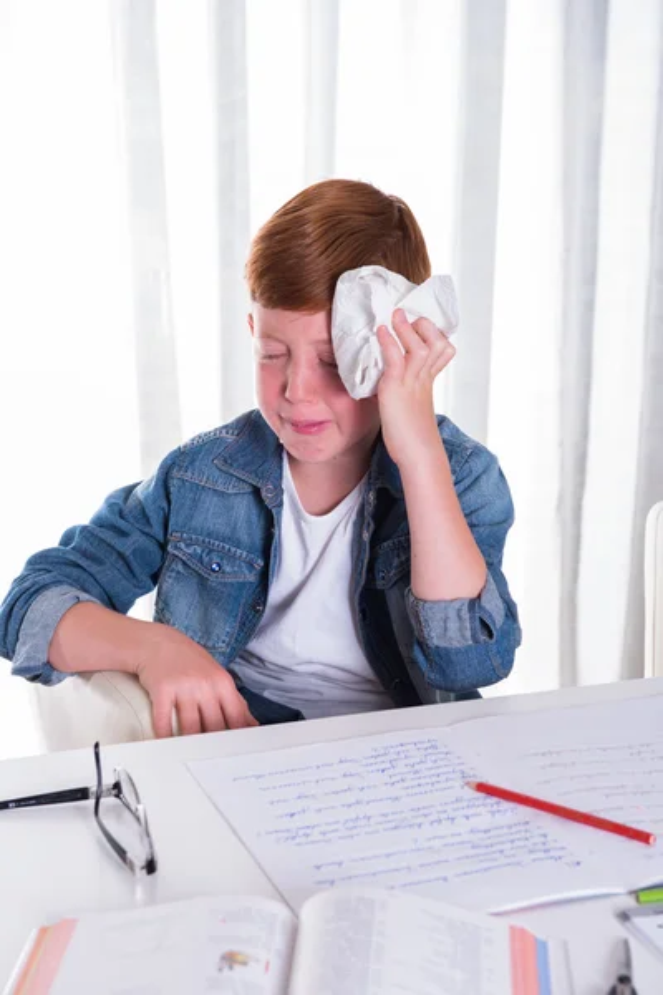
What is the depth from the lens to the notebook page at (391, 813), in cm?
74.1
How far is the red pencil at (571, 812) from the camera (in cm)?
74.8
